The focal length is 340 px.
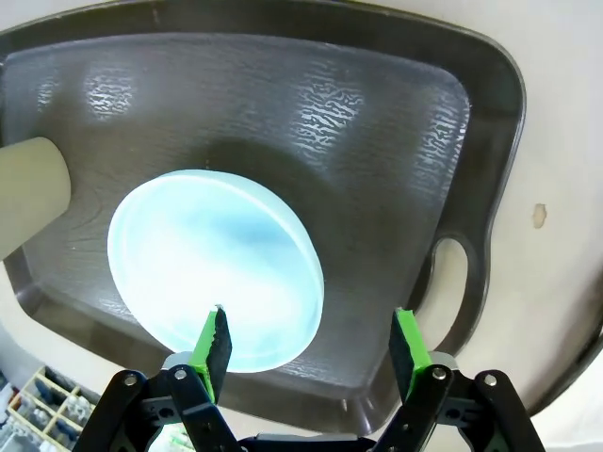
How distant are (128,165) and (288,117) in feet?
0.36

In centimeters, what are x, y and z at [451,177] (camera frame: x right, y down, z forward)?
(7.6, -2.9, 16.6)

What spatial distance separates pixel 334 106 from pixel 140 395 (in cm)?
14.9

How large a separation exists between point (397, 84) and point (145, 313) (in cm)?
18.1

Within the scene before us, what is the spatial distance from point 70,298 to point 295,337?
259mm

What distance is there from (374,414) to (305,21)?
0.27 metres

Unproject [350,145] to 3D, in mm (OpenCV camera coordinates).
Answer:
(22, -44, 169)

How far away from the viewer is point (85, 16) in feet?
0.46

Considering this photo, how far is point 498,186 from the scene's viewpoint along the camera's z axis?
0.14m

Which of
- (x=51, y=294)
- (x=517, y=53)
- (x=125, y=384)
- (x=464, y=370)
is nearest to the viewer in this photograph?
(x=125, y=384)

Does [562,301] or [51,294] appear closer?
[562,301]

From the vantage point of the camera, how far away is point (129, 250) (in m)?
0.16

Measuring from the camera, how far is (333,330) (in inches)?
8.93

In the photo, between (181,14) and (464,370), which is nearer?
(181,14)

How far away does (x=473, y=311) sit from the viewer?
0.530 ft

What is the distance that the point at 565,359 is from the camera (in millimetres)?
207

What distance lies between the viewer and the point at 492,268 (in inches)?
7.39

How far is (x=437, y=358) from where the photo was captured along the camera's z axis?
0.351 ft

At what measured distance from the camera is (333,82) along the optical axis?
0.514ft

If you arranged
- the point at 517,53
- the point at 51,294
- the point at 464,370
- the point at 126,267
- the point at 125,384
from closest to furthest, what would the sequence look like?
the point at 125,384 → the point at 517,53 → the point at 126,267 → the point at 464,370 → the point at 51,294

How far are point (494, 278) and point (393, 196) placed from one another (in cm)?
8.6

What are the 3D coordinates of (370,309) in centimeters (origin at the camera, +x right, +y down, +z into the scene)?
(4.1, 4.9, 21.3)

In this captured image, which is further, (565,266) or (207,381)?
(565,266)
